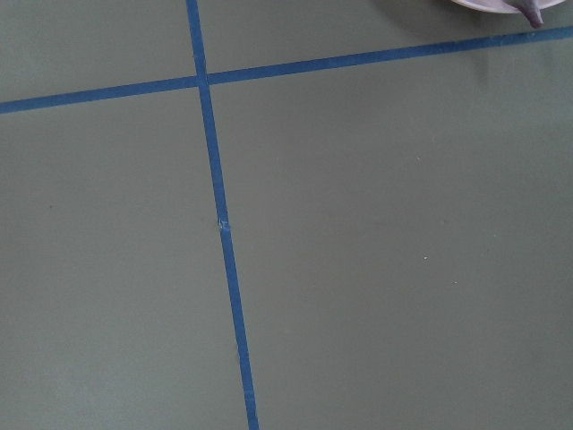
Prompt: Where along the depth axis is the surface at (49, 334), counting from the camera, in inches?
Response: 16.0 inches

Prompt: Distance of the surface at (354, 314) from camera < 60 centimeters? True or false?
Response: true

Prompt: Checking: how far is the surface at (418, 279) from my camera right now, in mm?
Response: 404 millimeters

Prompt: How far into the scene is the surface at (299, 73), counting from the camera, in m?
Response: 0.385 meters

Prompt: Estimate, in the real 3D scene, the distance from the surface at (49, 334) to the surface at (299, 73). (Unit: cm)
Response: 34.9 centimeters

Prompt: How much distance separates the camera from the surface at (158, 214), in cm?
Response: 39.7 centimeters

